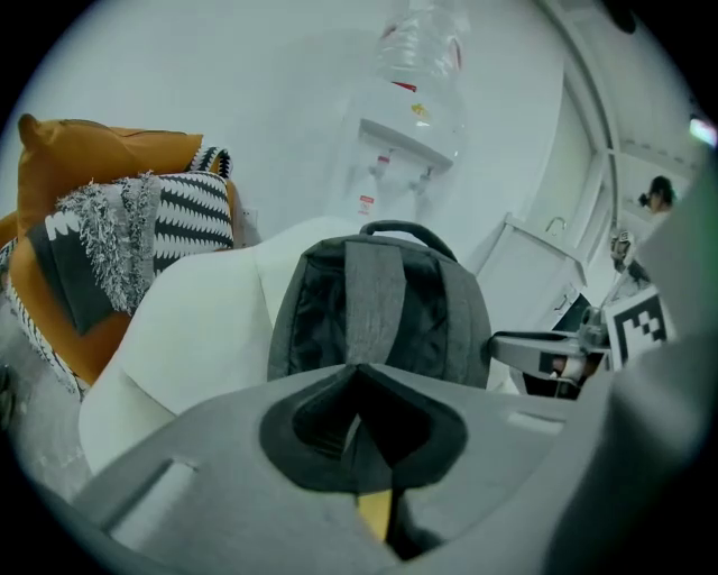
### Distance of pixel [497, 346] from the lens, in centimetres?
15.4 centimetres

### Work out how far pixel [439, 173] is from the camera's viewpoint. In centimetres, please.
35.7 centimetres

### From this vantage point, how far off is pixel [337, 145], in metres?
0.516 metres

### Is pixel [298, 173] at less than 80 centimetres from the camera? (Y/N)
Y

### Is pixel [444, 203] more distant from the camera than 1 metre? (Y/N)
N

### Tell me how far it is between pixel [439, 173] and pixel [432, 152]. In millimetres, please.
58 millimetres

